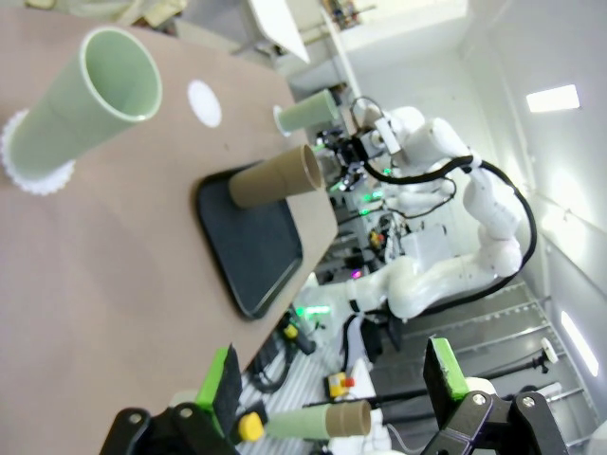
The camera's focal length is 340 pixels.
(1) Need to know the nearer one: the spot at pixel 179,269 or the spot at pixel 297,67.
Solution: the spot at pixel 179,269
(2) Tell me whether the spot at pixel 431,263 is closer to the camera than the spot at pixel 45,213.
Solution: no
(3) the camera and the spot at pixel 578,238 more than 1 meter apart?
Solution: yes
(4) Which is farther out, the spot at pixel 116,225 or the spot at pixel 333,27?
Solution: the spot at pixel 333,27
